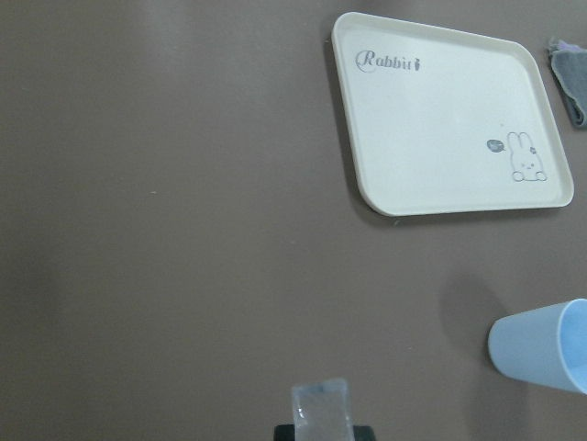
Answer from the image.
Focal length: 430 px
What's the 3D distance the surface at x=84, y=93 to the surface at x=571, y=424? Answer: ~0.551 metres
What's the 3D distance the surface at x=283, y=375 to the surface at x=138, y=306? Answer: ~0.120 metres
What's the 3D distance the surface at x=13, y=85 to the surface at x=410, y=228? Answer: ~0.350 metres
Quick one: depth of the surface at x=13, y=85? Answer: ~0.305 metres
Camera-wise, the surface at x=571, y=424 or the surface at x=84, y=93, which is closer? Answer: the surface at x=84, y=93
